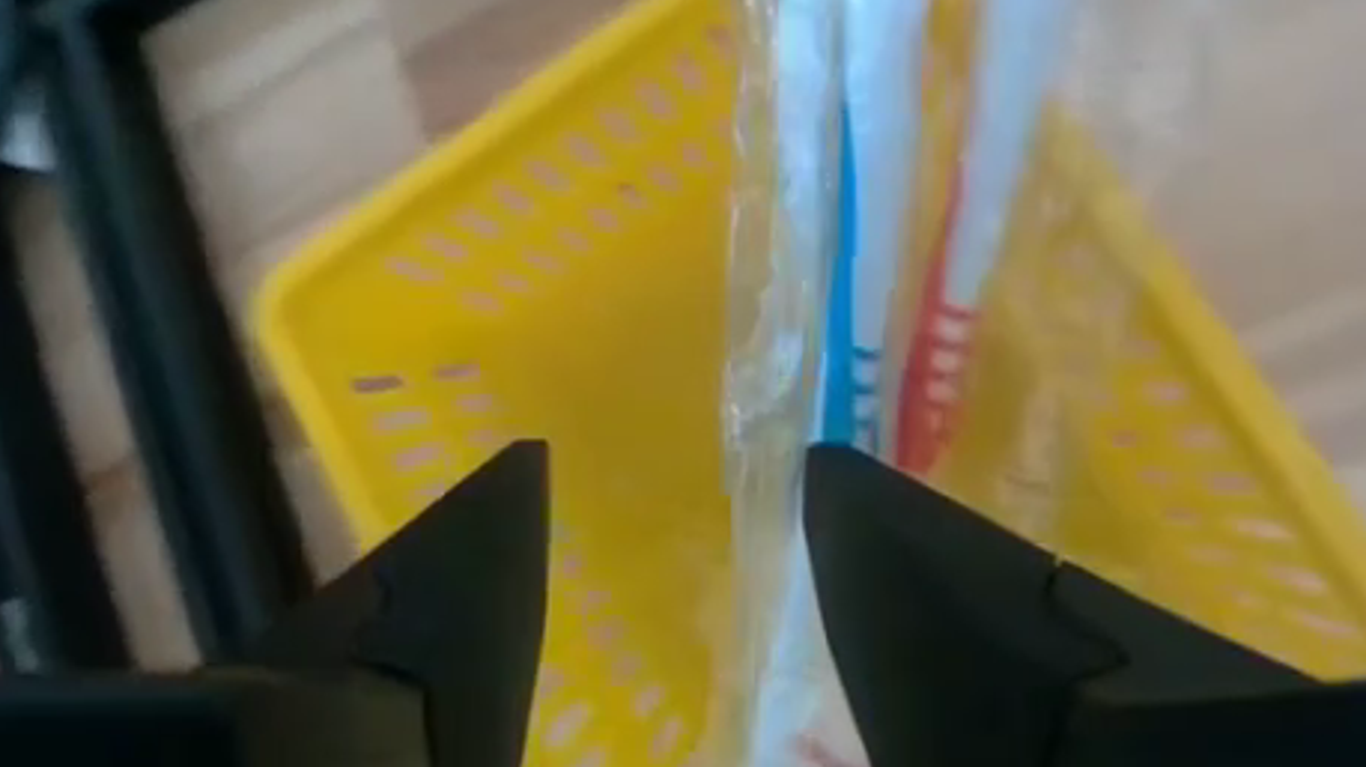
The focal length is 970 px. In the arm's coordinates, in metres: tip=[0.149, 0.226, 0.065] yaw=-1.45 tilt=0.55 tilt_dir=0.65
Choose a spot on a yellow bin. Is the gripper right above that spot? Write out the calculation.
Yellow bin: pixel (499, 314)
Spot straight below the gripper: (732, 482)
Error right in the picture ≈ -0.048 m
Error up in the picture ≈ 0.030 m
Picture right, in the arm's axes = (cos(yaw), sin(yaw)) = (cos(-1.45), sin(-1.45)) = (0.121, -0.993)
Picture up, in the arm's axes = (-sin(yaw), cos(yaw)) = (0.993, 0.121)
Move = error right × picture right + error up × picture up = -0.048 × (0.121, -0.993) + 0.030 × (0.993, 0.121) = (0.024, 0.051) m
Goal = tip + move = (0.149, 0.226) + (0.024, 0.051) = (0.173, 0.277) m
Length of the move = √(0.024² + 0.051²) = 0.056 m
Lined up (within 0.02 m)? 0.056 ≥ 0.02, so no
